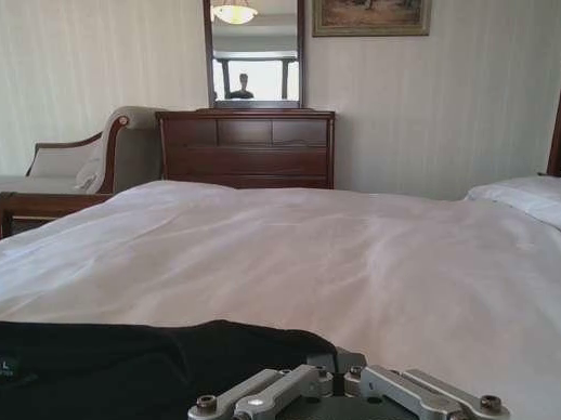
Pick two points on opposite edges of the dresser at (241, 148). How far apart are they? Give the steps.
Actual size ~ 108.8 cm
Edges: (162, 148), (333, 148)
Size in pixels = 333 - 162 = 171 px
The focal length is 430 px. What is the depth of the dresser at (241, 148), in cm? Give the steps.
Distance = focal length * actual size / size in pixels = 430 * 108.8 / 171 = 273.6 cm
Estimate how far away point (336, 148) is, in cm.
311.2
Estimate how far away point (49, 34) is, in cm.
299.1
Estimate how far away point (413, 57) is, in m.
2.88
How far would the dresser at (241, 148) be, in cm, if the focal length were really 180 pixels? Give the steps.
Distance = focal length * actual size / size in pixels = 180 * 108.8 / 171 = 114.5 cm
